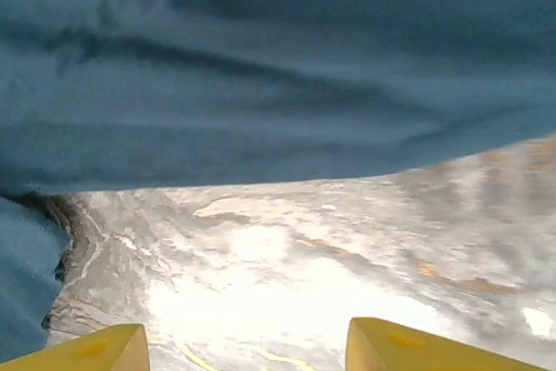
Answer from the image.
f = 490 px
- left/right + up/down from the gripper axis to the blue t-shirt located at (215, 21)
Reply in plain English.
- Move 1.0 centimetres to the left and 4.2 centimetres up.
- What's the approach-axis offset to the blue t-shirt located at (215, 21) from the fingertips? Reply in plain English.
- 10.7 centimetres more.
